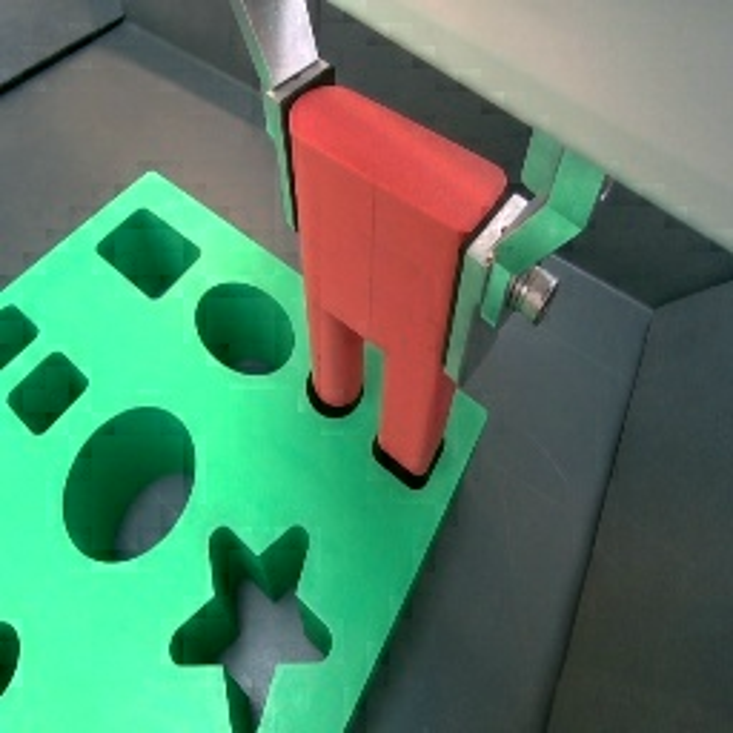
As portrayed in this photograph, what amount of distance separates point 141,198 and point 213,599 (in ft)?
0.604

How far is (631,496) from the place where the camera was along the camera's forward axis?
8.67 inches

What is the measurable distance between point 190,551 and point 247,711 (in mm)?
58

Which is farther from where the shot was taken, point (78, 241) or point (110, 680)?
point (78, 241)

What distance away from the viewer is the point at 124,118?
1.258 feet

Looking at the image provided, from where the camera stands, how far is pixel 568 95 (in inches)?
2.68

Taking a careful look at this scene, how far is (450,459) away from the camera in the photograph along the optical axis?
19.2cm

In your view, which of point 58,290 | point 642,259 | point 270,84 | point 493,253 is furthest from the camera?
point 642,259

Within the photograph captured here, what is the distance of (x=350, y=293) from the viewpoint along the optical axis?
0.145 meters

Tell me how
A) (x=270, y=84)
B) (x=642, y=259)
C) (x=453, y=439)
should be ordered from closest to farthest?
(x=270, y=84) < (x=453, y=439) < (x=642, y=259)

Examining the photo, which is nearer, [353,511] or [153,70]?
[353,511]

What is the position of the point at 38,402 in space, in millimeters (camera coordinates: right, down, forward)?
(-154, 13, 214)

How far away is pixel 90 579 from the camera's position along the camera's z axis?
0.538 feet

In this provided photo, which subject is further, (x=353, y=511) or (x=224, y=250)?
(x=224, y=250)

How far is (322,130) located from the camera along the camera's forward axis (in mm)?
124

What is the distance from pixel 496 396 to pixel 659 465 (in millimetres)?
85

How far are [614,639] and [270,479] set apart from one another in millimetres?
153

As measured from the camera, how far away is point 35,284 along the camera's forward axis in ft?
0.750

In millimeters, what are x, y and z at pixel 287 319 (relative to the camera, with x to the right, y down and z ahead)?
(-36, -18, 227)

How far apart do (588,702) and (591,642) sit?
20 mm

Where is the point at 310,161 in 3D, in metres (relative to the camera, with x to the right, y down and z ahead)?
(-0.014, -0.044, 0.127)

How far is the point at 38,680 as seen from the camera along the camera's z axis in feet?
0.489

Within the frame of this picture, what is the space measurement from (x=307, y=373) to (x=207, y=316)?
6.7 cm
